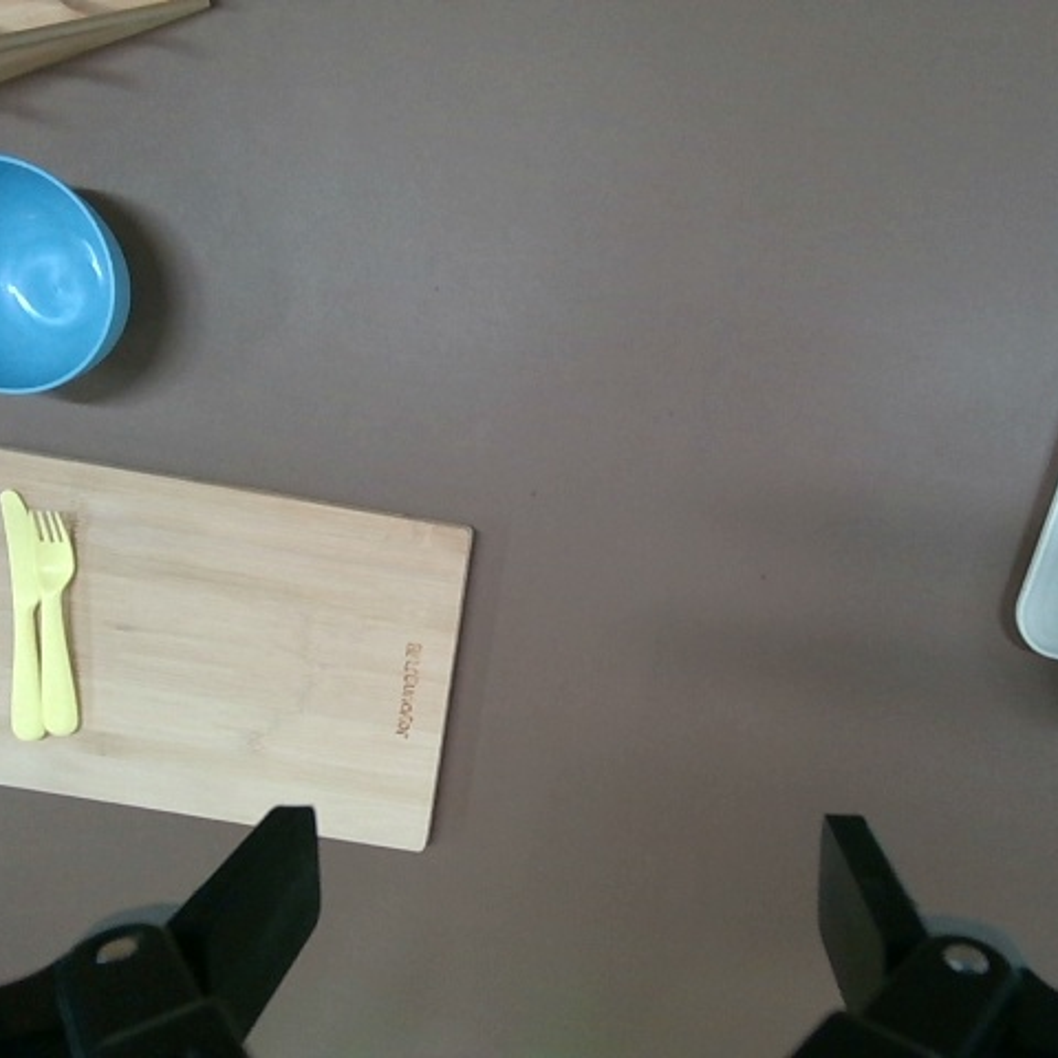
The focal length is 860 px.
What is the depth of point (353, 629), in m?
0.583
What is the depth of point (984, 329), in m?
0.567
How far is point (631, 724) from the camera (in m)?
0.612
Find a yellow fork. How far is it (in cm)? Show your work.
Position in the image: (56, 549)
Edges: (52, 511), (62, 734)
Span in pixels = √((62 − 52)² + (734 − 511)²) = 223 px
Actual span ≈ 15.5 cm
Distance from the camera = focal length × actual span / span in pixels = 860 × 15.5 / 223 = 59.8 cm
